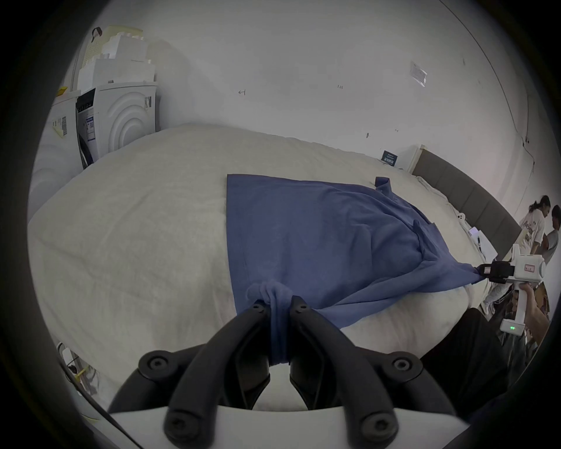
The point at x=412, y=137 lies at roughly 107.3 cm from the camera.
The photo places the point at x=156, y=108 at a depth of 79.1 cm.
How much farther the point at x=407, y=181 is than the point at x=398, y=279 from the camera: 66.7 cm.
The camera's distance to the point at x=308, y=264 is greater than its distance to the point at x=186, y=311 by 8.0 cm.
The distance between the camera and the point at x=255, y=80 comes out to 80.6 cm.
